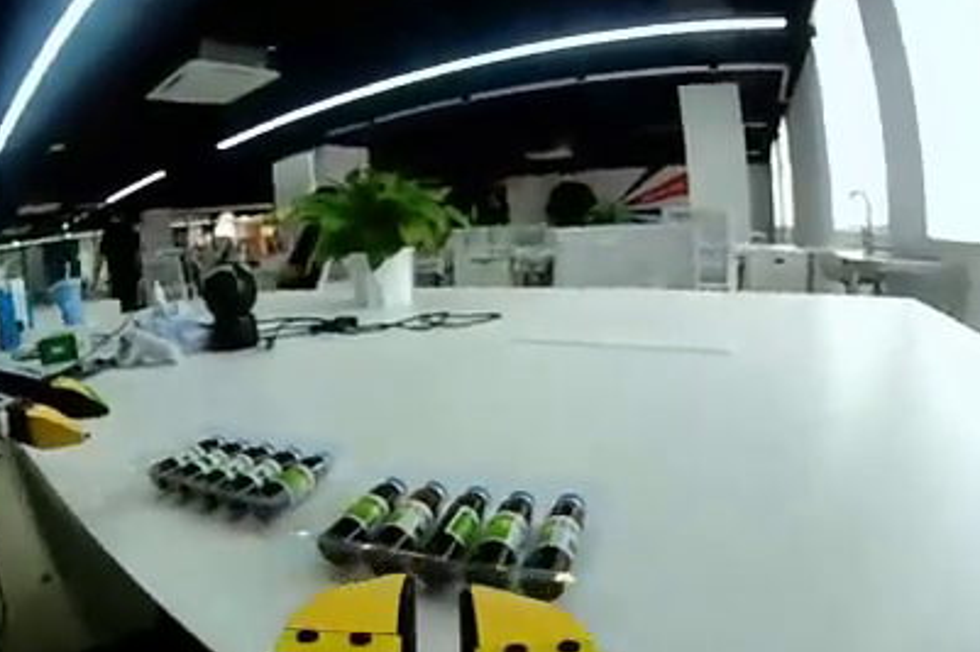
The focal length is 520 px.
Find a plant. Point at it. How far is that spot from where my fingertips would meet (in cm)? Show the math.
Where the fingertips would meet: pixel (499, 540), depth ≈ 12.8 cm
Plant: pixel (375, 211), depth ≈ 106.8 cm
Ahead = object depth - fingertip depth = 106.8 - 12.8 = 94.0 cm
Right of the fingertips ≈ -18.5 cm
Down from the fingertips ≈ -31.1 cm
Straight-line distance = √(ahead² + right² + down²) = √(94.0² + (-18.5)² + (-31.1)²) = 100.7 cm
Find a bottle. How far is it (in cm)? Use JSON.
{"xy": [375, 504], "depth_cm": 25.3}
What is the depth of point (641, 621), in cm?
17.2
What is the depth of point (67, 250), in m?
5.028
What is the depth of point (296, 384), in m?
0.562
